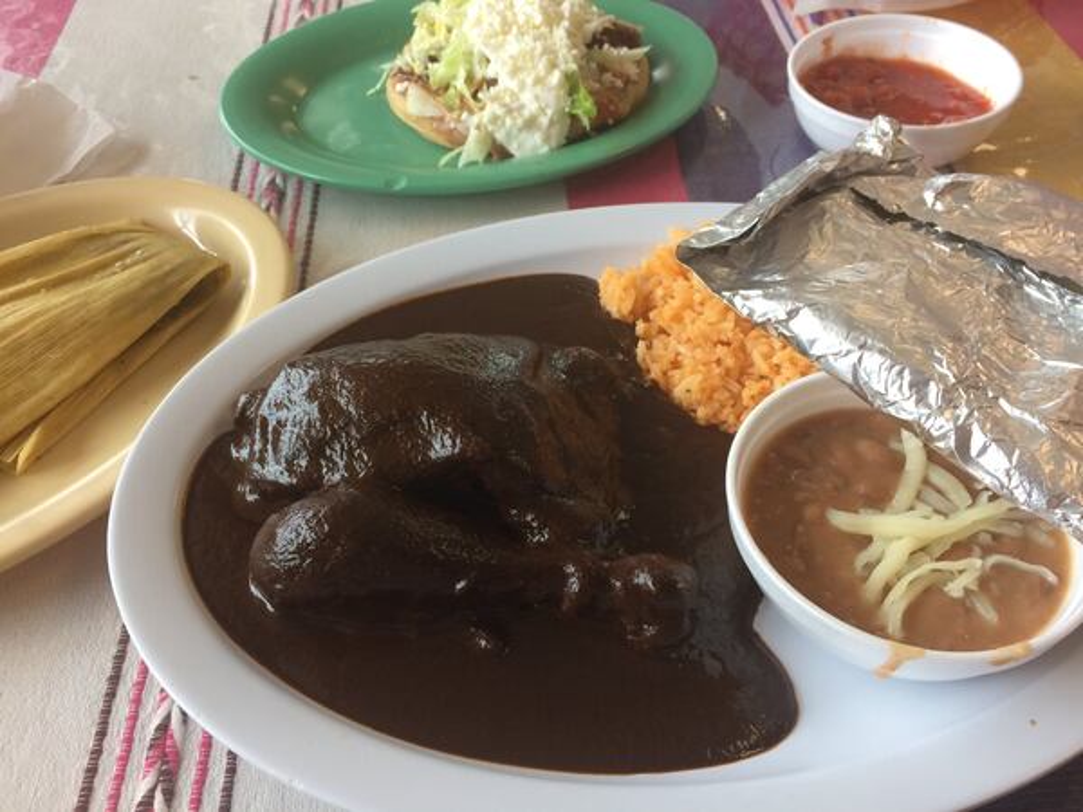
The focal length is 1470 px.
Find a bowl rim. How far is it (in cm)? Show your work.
Location: (823, 614)
Edges: (726, 466), (1029, 657)
Size in pixels = sqrt((1029 - 726)^2 + (657 - 466)^2) = 358 px
Actual size: about 11.1 cm
Depth = focal length * actual size / size in pixels = 1470 * 11.1 / 358 = 45.6 cm
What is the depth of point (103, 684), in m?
0.496
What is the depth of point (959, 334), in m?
0.490
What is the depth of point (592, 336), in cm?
58.1
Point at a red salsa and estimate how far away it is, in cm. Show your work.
Location: (894, 91)
Edges: (802, 76), (991, 105)
Size in pixels = sqrt((991 - 802)^2 + (105 - 76)^2) = 191 px
Actual size: about 8.6 cm
Depth = focal length * actual size / size in pixels = 1470 * 8.6 / 191 = 66.2 cm
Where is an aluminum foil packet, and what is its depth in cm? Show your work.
Location: (926, 305)
Edges: (768, 186), (1082, 421)
Size in pixels = sqrt((1082 - 768)^2 + (421 - 186)^2) = 392 px
Actual size: about 13.5 cm
Depth = focal length * actual size / size in pixels = 1470 * 13.5 / 392 = 50.6 cm
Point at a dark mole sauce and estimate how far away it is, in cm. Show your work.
Location: (542, 648)
Edges: (185, 518), (786, 675)
Size in pixels = sqrt((786 - 185)^2 + (675 - 518)^2) = 621 px
Actual size: about 20.2 cm
Depth = focal length * actual size / size in pixels = 1470 * 20.2 / 621 = 47.8 cm
